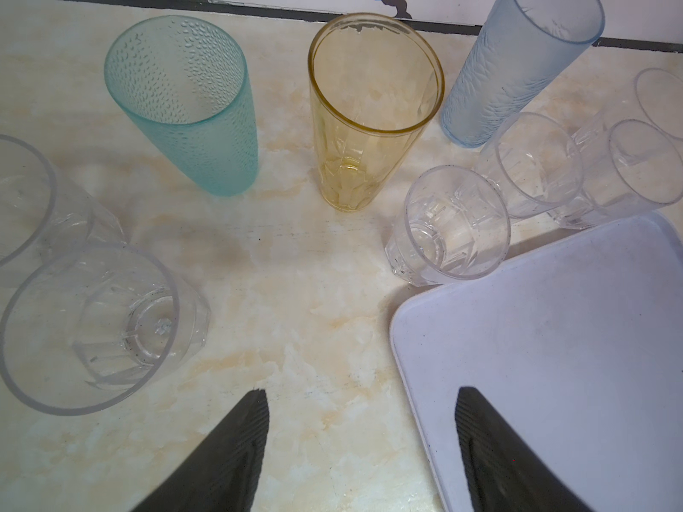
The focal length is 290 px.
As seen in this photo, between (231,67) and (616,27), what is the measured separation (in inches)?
24.49

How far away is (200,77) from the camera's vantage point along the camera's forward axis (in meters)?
0.214

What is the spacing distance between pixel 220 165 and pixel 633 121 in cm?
37.8

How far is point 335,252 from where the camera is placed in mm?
280

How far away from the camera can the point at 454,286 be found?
281 mm

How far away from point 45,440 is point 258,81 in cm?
34.0

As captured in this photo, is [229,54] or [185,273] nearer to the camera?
[229,54]

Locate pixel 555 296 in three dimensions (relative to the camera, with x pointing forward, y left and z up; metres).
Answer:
(0.291, -0.228, -0.040)

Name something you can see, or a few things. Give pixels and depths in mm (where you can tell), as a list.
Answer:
- amber glass (371, 111)
- teal glass (185, 101)
- desk (300, 310): 264 mm
- tray (588, 332): 286 mm
- clear glasses (450, 231)

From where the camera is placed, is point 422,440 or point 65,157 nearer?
point 422,440

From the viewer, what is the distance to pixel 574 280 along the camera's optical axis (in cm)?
29.8

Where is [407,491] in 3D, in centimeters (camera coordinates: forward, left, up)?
(23.9, -5.5, -18.0)

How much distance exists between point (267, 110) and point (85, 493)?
0.331 m

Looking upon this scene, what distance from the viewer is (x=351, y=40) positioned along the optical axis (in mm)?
180

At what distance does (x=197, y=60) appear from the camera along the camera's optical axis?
0.672 feet

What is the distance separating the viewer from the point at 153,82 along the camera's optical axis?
0.655 feet

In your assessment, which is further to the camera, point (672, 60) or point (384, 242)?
point (672, 60)

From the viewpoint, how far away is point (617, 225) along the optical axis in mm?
324
